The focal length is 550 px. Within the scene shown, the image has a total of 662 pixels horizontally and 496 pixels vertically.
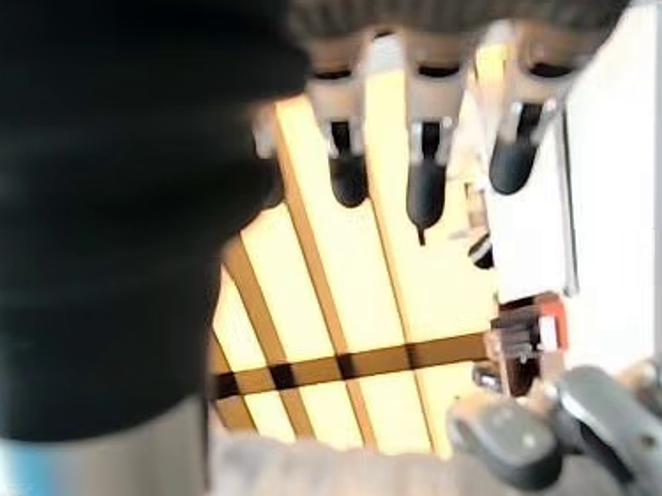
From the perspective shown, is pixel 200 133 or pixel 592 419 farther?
pixel 592 419

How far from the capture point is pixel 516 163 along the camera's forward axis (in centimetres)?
17.1

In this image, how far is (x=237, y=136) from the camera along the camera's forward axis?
0.073m

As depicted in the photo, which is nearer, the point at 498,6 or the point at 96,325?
the point at 96,325

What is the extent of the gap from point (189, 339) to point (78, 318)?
15 millimetres

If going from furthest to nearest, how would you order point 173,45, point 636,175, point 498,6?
point 636,175
point 498,6
point 173,45

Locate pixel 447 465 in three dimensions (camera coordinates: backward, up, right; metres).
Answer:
(-0.120, -0.049, 0.027)

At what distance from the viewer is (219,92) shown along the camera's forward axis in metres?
0.068

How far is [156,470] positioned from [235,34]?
0.191ft

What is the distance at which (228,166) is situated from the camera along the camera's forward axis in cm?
7.3

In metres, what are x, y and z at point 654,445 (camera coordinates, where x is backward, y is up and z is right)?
(-0.105, -0.039, 0.065)

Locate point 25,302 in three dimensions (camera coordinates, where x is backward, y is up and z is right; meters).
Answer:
(-0.064, -0.006, -0.035)

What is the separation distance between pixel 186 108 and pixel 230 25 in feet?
0.034

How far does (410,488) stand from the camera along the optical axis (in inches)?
4.51

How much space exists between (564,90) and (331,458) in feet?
0.349

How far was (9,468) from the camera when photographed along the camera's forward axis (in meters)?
0.074

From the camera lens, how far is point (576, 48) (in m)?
0.124

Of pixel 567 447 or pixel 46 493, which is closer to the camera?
pixel 46 493

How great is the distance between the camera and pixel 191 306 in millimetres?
75

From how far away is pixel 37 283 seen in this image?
6.3cm

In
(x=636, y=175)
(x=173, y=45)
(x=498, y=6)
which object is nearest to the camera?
(x=173, y=45)

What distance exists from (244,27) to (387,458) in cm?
9.6
